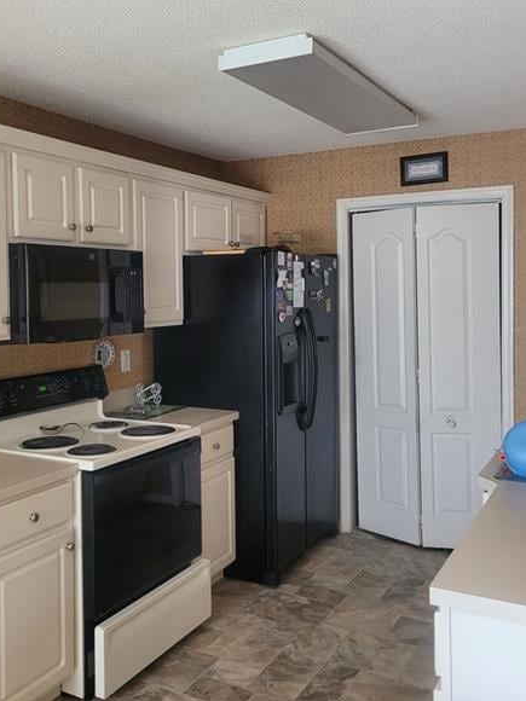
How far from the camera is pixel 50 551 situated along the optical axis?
247cm

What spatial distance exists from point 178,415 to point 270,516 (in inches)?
27.6

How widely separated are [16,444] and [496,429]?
8.38ft

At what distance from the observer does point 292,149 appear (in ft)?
13.8

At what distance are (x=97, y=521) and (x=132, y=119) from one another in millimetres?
1917

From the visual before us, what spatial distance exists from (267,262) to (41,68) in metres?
1.42

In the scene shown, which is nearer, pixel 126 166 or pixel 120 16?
pixel 120 16

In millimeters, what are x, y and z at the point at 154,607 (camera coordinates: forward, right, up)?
(2849, -434, -1019)

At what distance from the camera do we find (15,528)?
7.58 ft

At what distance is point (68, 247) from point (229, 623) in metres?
1.83

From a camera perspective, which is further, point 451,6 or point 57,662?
point 57,662

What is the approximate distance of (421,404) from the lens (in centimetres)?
413

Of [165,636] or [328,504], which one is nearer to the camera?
[165,636]

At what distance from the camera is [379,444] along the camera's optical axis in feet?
14.2

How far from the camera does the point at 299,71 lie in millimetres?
2485

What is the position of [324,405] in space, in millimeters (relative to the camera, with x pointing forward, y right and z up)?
(4128, 357, -317)

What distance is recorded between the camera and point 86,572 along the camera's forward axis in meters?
2.60

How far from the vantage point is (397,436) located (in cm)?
423

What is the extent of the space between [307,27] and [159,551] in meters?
2.09

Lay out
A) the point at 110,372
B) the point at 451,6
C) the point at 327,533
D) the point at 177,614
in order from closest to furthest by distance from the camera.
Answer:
the point at 451,6 → the point at 177,614 → the point at 110,372 → the point at 327,533

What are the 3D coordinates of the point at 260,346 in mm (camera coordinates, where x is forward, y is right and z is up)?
(3552, -13, 23)

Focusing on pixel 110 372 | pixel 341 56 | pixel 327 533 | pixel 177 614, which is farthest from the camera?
pixel 327 533

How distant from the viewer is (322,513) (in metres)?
4.16
